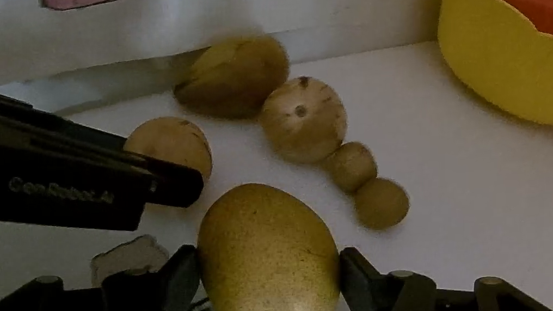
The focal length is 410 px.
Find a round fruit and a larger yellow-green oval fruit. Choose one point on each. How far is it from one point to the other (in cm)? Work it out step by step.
Round fruit: at (302, 118), depth: about 22.0 cm
Larger yellow-green oval fruit: at (266, 253), depth: about 12.3 cm
Difference across the image: about 5.4 cm
Depth difference = 22.0 - 12.3 = 9.7 cm
Straight-line distance = sqrt(difference across the image^2 + depth difference^2) = sqrt(5.4^2 + 9.7^2) = 11.1 cm
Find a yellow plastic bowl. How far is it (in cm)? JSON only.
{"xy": [541, 78], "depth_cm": 24.8}
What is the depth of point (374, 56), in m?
0.354
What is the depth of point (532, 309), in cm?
7.0
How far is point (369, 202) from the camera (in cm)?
20.0
